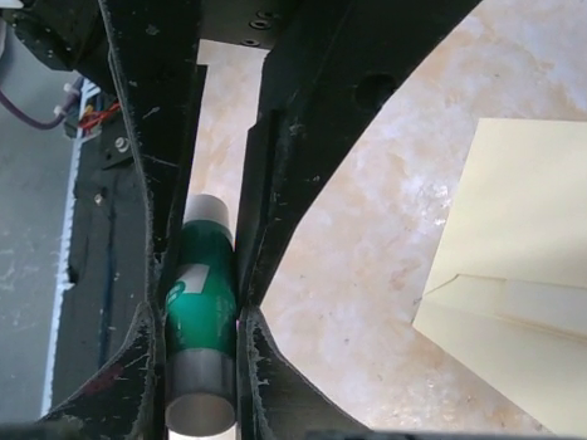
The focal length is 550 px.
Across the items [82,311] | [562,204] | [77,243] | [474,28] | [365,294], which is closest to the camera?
[562,204]

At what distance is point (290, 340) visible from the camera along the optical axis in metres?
0.338

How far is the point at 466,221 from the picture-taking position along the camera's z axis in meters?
0.313

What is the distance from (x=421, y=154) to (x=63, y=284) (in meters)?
0.317

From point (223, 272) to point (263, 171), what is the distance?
0.100ft

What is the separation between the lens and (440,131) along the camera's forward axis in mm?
342

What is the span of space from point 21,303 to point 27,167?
16.0cm

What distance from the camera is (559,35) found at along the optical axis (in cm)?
32.9

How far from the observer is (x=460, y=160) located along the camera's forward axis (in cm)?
32.9

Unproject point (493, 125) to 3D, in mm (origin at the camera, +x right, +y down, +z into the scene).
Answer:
(112, -54, 328)

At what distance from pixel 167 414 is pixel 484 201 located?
26.9 cm

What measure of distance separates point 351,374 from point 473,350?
6.7 centimetres

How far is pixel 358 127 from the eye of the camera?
116 mm

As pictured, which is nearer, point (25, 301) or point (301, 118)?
point (301, 118)

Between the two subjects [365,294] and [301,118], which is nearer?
[301,118]

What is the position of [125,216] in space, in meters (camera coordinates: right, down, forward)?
(-0.144, -0.003, 0.451)

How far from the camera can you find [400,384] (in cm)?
29.7

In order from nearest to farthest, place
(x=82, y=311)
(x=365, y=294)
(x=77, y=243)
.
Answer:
(x=365, y=294)
(x=82, y=311)
(x=77, y=243)

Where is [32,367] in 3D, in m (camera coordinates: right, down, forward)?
(-0.226, 0.127, 0.440)

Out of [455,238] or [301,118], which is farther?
[455,238]

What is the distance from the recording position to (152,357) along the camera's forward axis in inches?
4.13

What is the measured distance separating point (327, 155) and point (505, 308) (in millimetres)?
202

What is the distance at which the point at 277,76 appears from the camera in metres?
0.136
